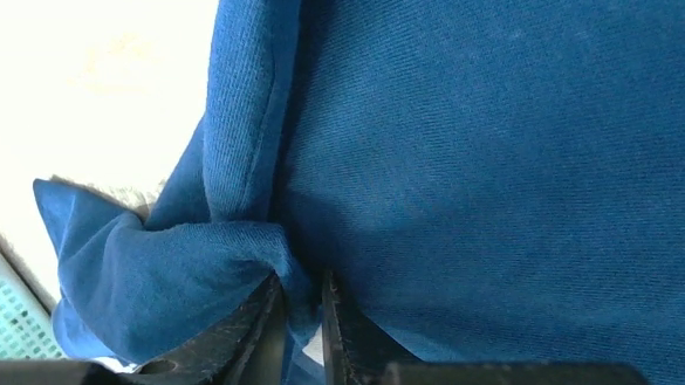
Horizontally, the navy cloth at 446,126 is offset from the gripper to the right.
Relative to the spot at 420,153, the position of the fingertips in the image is lower.
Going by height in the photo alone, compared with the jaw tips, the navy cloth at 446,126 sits higher.
